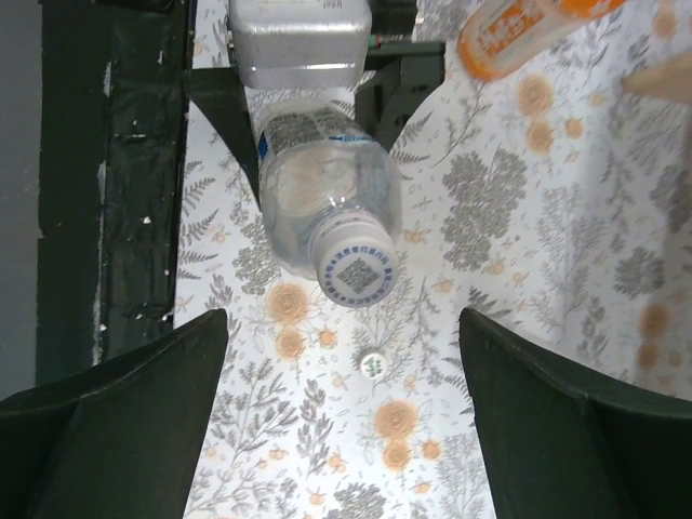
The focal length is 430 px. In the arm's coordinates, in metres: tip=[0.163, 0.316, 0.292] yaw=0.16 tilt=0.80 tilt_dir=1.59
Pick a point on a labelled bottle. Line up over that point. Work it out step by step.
Labelled bottle: at (330, 183)
Spot straight below the gripper: (341, 316)
Gap right in the image ≈ -0.001 m
Gap up in the image ≈ 0.051 m
Image right, in the arm's axes = (cos(yaw), sin(yaw)) = (cos(0.16), sin(0.16)) = (0.987, 0.159)
Image up, in the arm's axes = (-sin(yaw), cos(yaw)) = (-0.159, 0.987)
Move = gap right × image right + gap up × image up = -0.001 × (0.987, 0.159) + 0.051 × (-0.159, 0.987) = (-0.009, 0.050) m
Goal = tip + move = (0.163, 0.316) + (-0.009, 0.050) = (0.154, 0.366) m
Distance to move = √((-0.009)² + 0.050²) = 0.051 m
Lined up before the move (within 0.02 m)? 0.051 ≥ 0.02, so no
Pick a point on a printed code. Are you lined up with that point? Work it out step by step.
Printed code: at (359, 275)
Spot straight below the gripper: (341, 316)
Gap right in the image ≈ 0.006 m
Gap up in the image ≈ 0.015 m
Image right, in the arm's axes = (cos(yaw), sin(yaw)) = (cos(0.16), sin(0.16)) = (0.987, 0.159)
Image up, in the arm's axes = (-sin(yaw), cos(yaw)) = (-0.159, 0.987)
Move = gap right × image right + gap up × image up = 0.006 × (0.987, 0.159) + 0.015 × (-0.159, 0.987) = (0.004, 0.016) m
Goal = tip + move = (0.163, 0.316) + (0.004, 0.016) = (0.167, 0.332) m
Distance to move = √(0.004² + 0.016²) = 0.016 m
Lined up (within 0.02 m)? 0.016 < 0.02, so yes
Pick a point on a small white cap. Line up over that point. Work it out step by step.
Small white cap: at (351, 248)
Spot straight below the gripper: (341, 316)
Gap right in the image ≈ 0.002 m
Gap up in the image ≈ 0.025 m
Image right, in the arm's axes = (cos(yaw), sin(yaw)) = (cos(0.16), sin(0.16)) = (0.987, 0.159)
Image up, in the arm's axes = (-sin(yaw), cos(yaw)) = (-0.159, 0.987)
Move = gap right × image right + gap up × image up = 0.002 × (0.987, 0.159) + 0.025 × (-0.159, 0.987) = (-0.002, 0.025) m
Goal = tip + move = (0.163, 0.316) + (-0.002, 0.025) = (0.161, 0.341) m
Distance to move = √((-0.002)² + 0.025²) = 0.025 m
Lined up before the move (within 0.02 m)? 0.025 ≥ 0.02, so no
